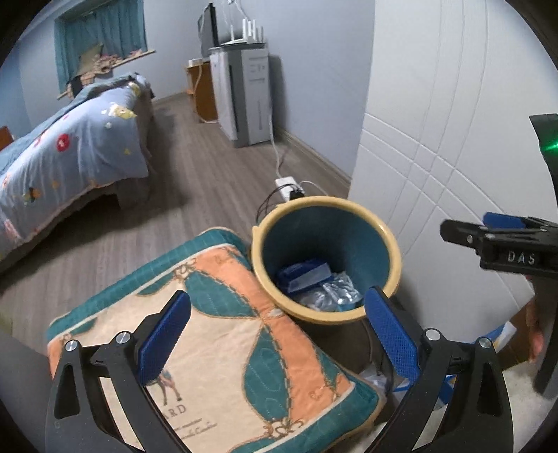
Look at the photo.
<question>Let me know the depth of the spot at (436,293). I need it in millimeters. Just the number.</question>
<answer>392</answer>
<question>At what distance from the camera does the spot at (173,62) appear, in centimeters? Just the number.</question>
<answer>214.0</answer>
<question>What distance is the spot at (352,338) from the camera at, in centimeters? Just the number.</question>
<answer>47.5</answer>
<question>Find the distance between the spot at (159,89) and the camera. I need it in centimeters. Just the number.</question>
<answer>234.2</answer>
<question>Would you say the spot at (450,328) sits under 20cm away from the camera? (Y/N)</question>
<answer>N.</answer>
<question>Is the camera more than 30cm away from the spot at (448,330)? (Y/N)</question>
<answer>Y.</answer>
